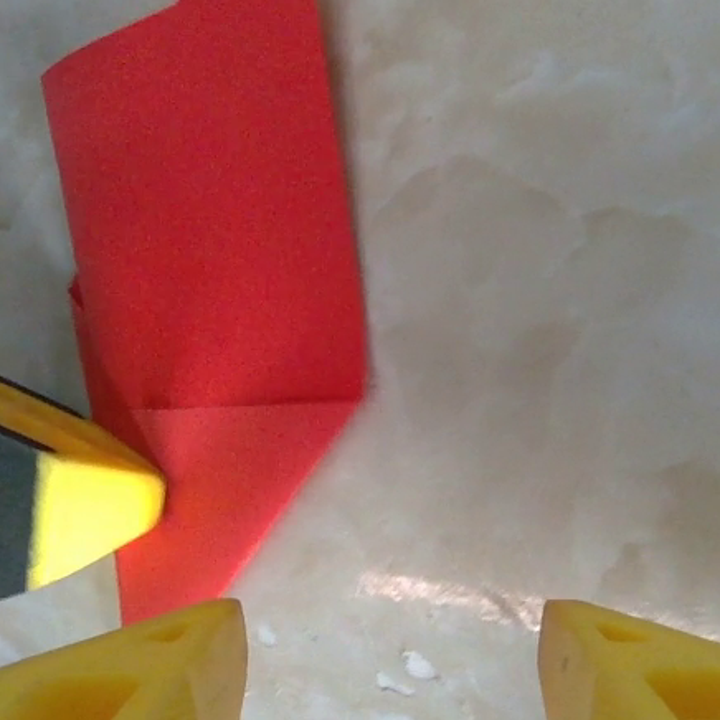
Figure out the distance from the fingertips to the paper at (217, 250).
111 millimetres
